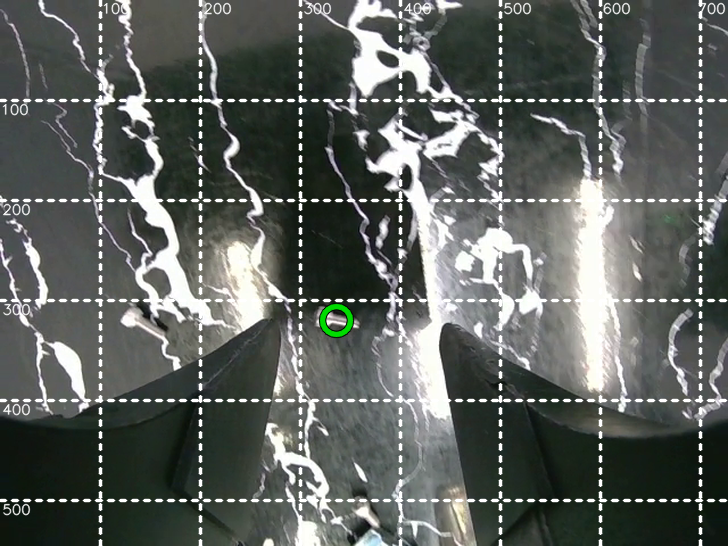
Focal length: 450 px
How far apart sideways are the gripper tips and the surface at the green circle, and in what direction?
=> Left 1.0 cm.
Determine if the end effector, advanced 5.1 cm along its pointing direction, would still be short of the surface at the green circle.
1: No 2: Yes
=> 1
